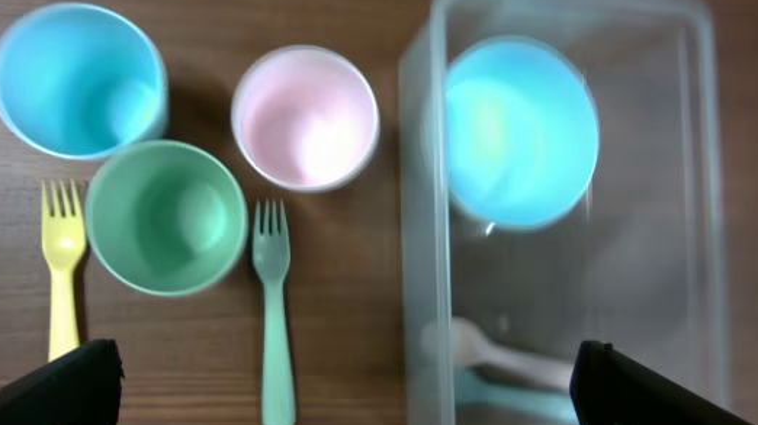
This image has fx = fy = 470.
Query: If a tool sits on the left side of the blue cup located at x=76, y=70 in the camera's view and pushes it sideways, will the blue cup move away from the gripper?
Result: No
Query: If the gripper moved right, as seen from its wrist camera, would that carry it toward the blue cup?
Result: No
